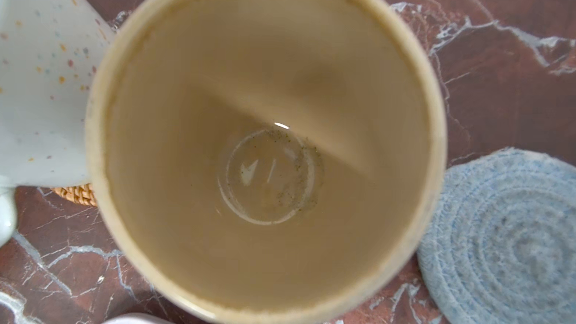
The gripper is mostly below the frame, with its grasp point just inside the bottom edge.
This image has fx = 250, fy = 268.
- Determine, in the wrist camera frame, whether the TCP must shift up or down to point straight at the white cup at <10, 39>. Tell me briefly.
- Direction: up.
- What does the arm have to do, in the gripper's frame, to bring its fingertips to the orange rattan coaster at <78, 194>? Tell me briefly.
- It's 109 mm left, 6 mm up and 77 mm forward.
- Along the approach axis only, how far from the fingertips to the grey-blue coaster at <518, 244>? Tell me briefly.
- Approximately 42 mm.
- What's the along-axis gap between the gripper tips and the white cup at <10, 39>? Tell me briefly.
- 16 mm along the approach axis.
- Tell me which way, left or right, the TCP should go for the white cup at <10, 39>. Tell me briefly.
- Left for the white cup at <10, 39>.
- State whether the grey-blue coaster at <518, 244> appears left or right of the gripper. Tell me briefly.
- The answer is right.
